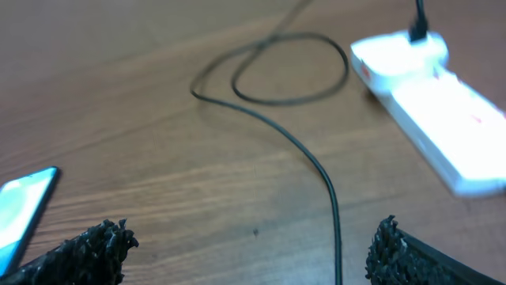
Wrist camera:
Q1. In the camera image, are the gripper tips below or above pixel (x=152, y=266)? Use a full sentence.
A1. The gripper tips appear above pixel (x=152, y=266) in the camera image.

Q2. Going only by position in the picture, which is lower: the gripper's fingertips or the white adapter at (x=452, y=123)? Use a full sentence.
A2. The gripper's fingertips are lower in the picture.

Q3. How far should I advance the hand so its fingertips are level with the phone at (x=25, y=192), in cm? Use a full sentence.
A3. The forward offset of the phone at (x=25, y=192) from the gripper's fingertips along the tool axis is 17.5cm.

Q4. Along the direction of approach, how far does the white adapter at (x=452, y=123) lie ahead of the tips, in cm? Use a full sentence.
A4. Along the tool axis, the white adapter at (x=452, y=123) sits beyond the tool tip by 12.0cm.

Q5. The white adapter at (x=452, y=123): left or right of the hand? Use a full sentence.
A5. Relative to the gripper, the white adapter at (x=452, y=123) is on the right.

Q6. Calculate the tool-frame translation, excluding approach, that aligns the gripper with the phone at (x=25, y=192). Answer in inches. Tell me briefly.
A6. Move the gripper 10.5in to the left and 4.3in down.

